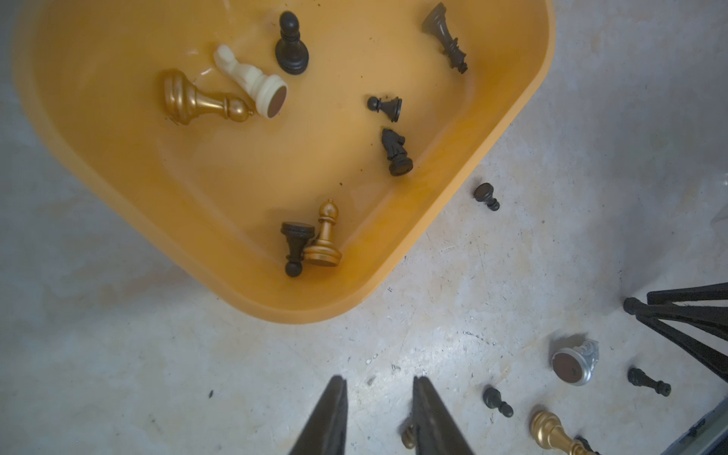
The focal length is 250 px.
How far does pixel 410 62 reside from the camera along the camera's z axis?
196mm

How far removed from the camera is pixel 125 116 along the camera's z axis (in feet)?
0.423

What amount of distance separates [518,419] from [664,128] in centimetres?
33.6

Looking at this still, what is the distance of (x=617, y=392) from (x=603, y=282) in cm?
10.9

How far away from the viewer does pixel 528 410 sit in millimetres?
228

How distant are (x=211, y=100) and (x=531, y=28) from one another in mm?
201

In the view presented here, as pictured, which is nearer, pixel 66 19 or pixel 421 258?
pixel 66 19

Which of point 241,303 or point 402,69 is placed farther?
point 402,69

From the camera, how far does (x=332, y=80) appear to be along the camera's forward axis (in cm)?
17.9

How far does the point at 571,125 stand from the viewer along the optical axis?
245 mm

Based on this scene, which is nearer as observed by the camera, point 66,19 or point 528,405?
point 66,19

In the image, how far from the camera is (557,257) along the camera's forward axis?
0.239m

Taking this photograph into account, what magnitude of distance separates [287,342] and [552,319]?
0.234 meters

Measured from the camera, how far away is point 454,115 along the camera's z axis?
205 mm

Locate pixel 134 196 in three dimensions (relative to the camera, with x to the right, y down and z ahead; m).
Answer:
(-0.096, -0.015, 0.103)

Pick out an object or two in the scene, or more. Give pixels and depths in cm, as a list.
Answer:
- yellow storage box [220,220]: 15.8 cm
- cream knight [252,78]: 14.9 cm

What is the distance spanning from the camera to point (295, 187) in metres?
0.171

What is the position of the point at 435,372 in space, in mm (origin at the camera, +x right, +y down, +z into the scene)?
(52, 101, 202)
